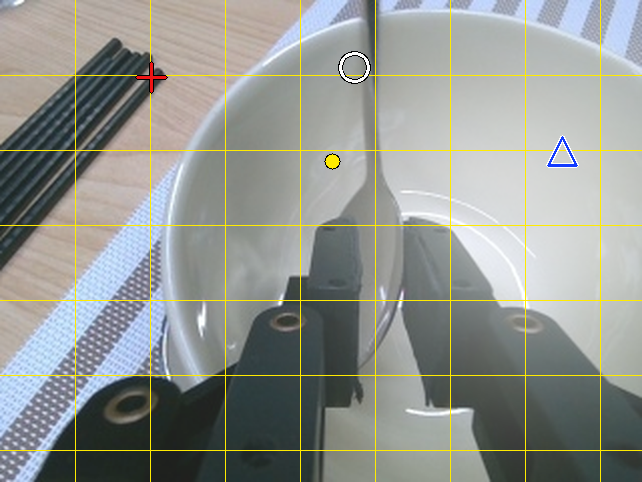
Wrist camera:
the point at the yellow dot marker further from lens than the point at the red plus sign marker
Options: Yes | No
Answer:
No
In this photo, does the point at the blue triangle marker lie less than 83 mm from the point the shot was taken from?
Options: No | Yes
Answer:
No
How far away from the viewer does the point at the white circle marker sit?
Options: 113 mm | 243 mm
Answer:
113 mm
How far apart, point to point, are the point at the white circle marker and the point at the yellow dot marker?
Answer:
27 mm
